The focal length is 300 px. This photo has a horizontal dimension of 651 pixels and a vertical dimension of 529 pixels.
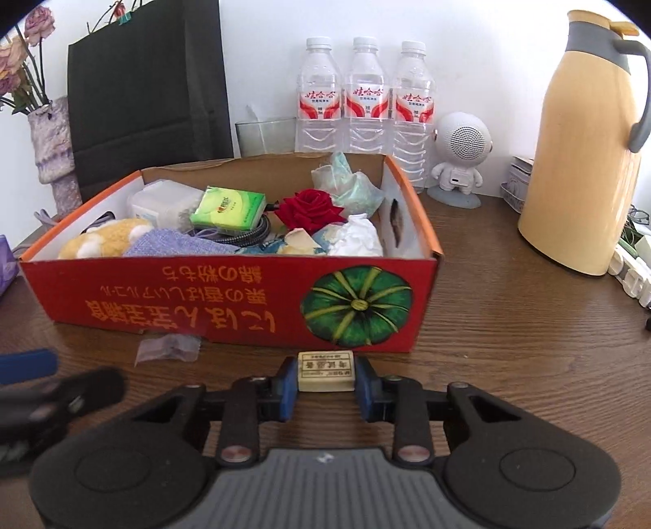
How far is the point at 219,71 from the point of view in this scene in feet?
1.083

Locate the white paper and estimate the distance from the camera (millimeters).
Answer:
(358, 236), 225 millimeters

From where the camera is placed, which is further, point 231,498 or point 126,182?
point 126,182

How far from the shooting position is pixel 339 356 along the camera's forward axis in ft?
0.449

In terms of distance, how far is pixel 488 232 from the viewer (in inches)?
12.66

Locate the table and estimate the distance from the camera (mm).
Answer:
(508, 326), 200 mm

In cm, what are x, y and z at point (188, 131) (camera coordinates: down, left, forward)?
(-20.2, 17.2, 30.9)

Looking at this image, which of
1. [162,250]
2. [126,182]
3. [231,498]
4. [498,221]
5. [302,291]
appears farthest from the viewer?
[498,221]

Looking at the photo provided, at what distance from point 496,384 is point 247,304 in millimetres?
157

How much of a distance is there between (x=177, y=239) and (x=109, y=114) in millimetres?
288

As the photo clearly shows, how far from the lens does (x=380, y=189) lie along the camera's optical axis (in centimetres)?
33.2

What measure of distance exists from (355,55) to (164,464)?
0.443 m

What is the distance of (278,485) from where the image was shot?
4.7cm

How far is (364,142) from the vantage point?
364 mm

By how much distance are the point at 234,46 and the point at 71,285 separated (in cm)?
39.7

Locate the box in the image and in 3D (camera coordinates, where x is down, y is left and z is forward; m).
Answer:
(228, 301), at (0.005, 0.055, 0.163)

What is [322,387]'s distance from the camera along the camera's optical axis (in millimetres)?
130

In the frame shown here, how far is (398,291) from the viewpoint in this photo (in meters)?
0.150

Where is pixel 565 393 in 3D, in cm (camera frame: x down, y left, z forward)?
(6.7, -16.0, 14.8)

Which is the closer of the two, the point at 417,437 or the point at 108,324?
the point at 417,437

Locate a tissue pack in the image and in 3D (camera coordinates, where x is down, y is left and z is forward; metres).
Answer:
(229, 210), at (-0.080, 0.095, 0.276)
